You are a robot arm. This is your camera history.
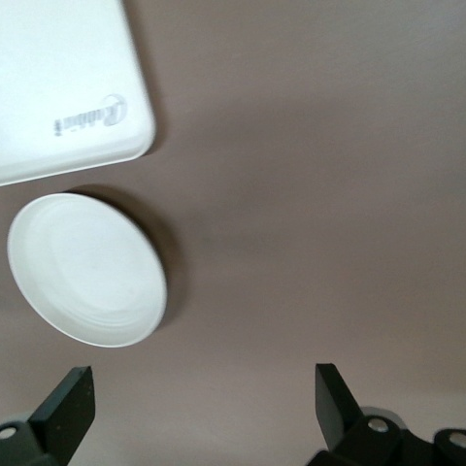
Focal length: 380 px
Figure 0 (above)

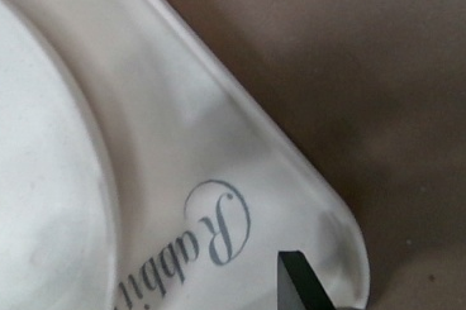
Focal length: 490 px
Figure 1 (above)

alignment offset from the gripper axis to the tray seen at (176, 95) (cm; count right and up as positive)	1.4, 5.4
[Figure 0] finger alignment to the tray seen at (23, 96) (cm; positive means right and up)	-19.7, 17.4
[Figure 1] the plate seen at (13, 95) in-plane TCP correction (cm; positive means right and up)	-5.2, 5.0
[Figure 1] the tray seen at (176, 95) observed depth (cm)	17.0
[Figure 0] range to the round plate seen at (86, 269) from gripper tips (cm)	32.9
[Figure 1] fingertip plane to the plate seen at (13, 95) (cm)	4.6
